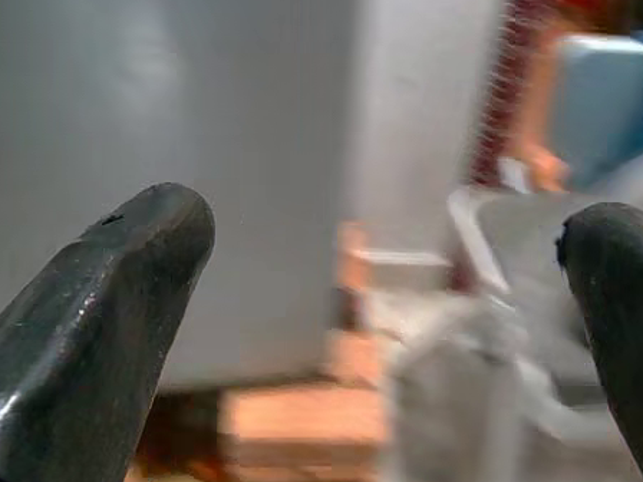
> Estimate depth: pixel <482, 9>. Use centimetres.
94
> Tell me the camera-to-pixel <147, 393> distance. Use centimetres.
8
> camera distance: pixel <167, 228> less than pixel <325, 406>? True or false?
true
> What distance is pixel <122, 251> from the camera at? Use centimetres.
7
